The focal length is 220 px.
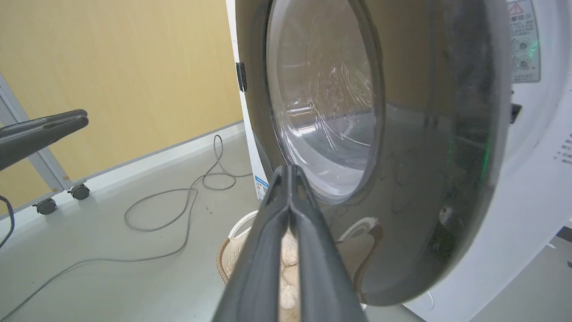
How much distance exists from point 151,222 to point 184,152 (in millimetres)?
445

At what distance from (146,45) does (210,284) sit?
900 millimetres

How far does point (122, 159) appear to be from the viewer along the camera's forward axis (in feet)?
3.057

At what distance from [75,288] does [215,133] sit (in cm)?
83.2

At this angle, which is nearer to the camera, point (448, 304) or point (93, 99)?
point (448, 304)

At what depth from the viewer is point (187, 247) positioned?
2.171 feet

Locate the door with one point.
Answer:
[415,157]

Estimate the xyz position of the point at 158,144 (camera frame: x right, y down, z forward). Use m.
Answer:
(-0.589, -0.077, 1.013)

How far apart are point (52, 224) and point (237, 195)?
0.685 metres

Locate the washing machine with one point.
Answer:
[536, 188]

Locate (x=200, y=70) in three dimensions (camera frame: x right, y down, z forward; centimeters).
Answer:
(-39.5, -42.3, 102.0)

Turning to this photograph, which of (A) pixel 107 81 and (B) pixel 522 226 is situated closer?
(B) pixel 522 226

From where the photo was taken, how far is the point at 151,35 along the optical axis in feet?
2.770

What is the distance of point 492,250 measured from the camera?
299mm

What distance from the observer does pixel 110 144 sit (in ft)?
2.885

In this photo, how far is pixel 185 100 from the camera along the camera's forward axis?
102.3 centimetres

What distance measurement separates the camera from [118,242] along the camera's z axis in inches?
26.88

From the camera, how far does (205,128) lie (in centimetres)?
114.4

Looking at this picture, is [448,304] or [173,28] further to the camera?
[173,28]
